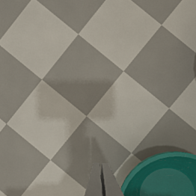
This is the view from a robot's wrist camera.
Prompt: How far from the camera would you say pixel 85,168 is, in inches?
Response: Approximately 10.3in.

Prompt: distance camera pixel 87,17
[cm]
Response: Approximately 25.6cm.

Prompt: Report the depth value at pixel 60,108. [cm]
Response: Approximately 26.0cm.

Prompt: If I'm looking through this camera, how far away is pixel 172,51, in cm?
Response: Approximately 25.7cm.

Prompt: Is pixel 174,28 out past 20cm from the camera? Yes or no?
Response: Yes.

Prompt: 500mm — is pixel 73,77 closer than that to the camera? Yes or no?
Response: Yes.

